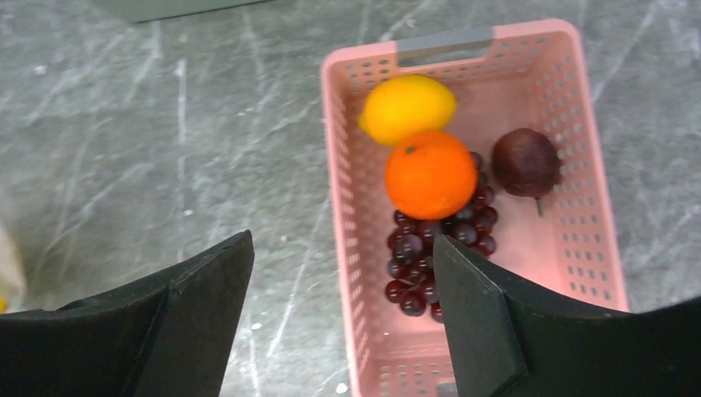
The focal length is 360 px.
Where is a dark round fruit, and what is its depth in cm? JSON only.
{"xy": [412, 303], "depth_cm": 29.8}
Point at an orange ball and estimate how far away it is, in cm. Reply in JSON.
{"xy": [431, 169], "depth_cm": 28.0}
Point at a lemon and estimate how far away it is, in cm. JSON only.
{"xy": [410, 107], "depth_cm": 31.5}
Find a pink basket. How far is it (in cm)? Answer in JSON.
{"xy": [519, 86], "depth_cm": 36.2}
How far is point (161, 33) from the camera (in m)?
0.41
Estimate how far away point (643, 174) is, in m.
0.35
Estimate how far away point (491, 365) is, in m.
0.09
